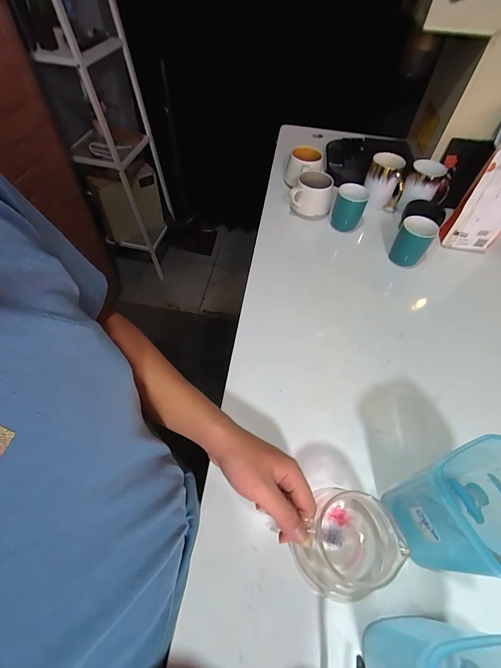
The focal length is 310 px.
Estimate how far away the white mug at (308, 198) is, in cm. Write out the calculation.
Edge pixels: (312, 170), (312, 220)
True size: about 11.3 cm
Apparent size = 220 - 170 = 50 px
Distance from the camera = focal length * true size / apparent size = 310 * 11.3 / 50 = 70.1 cm
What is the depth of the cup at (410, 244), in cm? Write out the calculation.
Edge pixels: (424, 217), (401, 267)
True size: about 11.2 cm
Apparent size = sqrt((424 - 401)^2 + (267 - 217)^2) = 55 px
Distance from the camera = focal length * true size / apparent size = 310 * 11.2 / 55 = 63.1 cm
